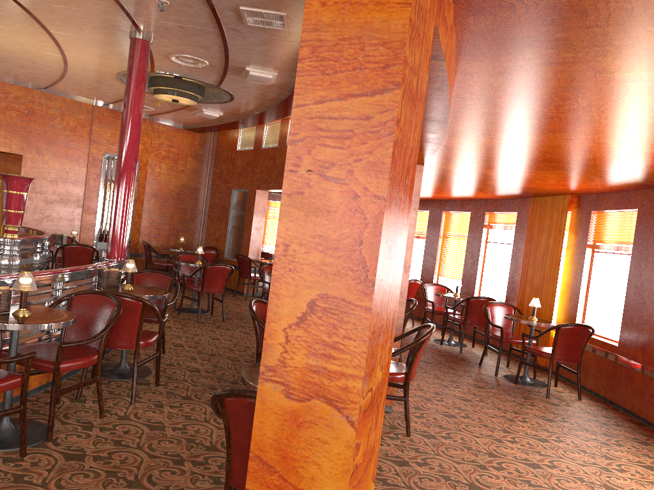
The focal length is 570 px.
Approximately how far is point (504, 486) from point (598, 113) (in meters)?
2.27

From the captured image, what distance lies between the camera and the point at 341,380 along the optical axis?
1.35 m

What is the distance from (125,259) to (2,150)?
4.78 meters

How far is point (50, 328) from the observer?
3.13 metres

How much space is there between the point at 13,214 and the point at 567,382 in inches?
271

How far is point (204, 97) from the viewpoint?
891cm

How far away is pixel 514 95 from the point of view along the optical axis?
9.76 feet

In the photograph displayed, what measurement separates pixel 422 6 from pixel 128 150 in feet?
16.5

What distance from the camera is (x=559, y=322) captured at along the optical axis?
6490 mm

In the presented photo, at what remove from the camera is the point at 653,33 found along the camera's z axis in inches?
78.3

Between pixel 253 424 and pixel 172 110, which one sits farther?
pixel 172 110

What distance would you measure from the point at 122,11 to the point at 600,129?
167 inches

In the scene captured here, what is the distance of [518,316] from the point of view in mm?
6542

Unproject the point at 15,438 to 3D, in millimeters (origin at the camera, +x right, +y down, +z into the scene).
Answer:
(-1794, 1066, 3256)

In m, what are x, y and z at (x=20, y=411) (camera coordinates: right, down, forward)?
(-1.64, 0.85, 3.03)

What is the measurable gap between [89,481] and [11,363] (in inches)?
35.3

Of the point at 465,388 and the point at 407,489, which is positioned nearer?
the point at 407,489

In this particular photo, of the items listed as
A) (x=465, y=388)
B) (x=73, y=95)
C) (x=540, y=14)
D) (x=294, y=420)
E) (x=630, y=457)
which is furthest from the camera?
(x=73, y=95)

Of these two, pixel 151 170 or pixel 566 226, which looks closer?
pixel 566 226

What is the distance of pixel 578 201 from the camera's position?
22.8ft

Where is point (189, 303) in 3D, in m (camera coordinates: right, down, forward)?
(-2.21, 0.81, 9.10)

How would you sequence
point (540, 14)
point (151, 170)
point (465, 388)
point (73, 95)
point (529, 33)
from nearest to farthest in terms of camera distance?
1. point (540, 14)
2. point (529, 33)
3. point (465, 388)
4. point (73, 95)
5. point (151, 170)

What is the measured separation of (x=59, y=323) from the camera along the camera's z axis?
10.4 ft
